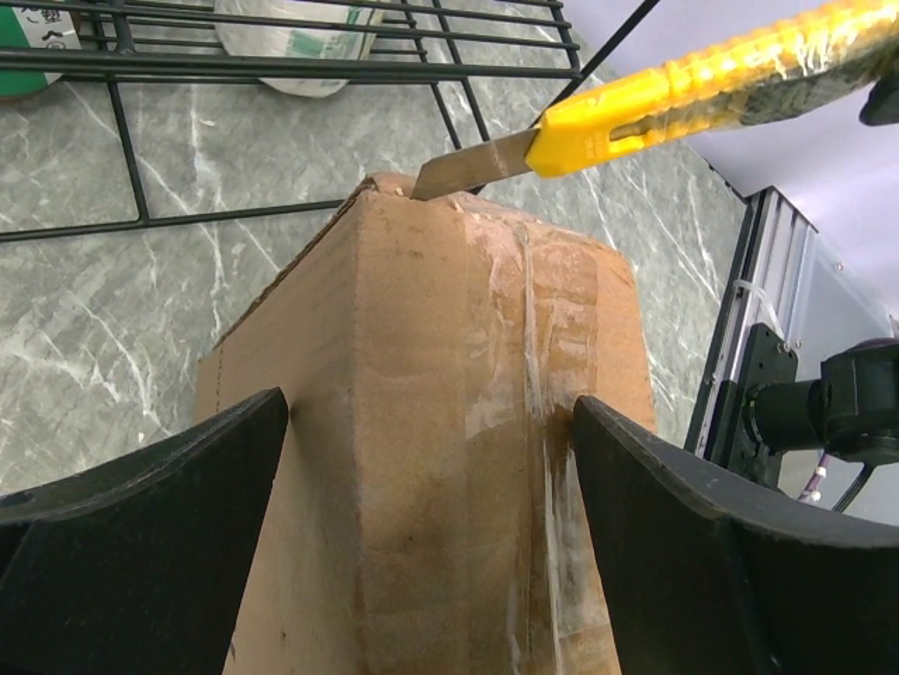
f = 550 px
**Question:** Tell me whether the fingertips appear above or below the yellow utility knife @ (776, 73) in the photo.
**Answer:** below

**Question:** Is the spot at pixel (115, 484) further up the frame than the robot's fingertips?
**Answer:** no

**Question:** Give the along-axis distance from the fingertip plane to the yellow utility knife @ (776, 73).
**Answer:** about 2.1cm

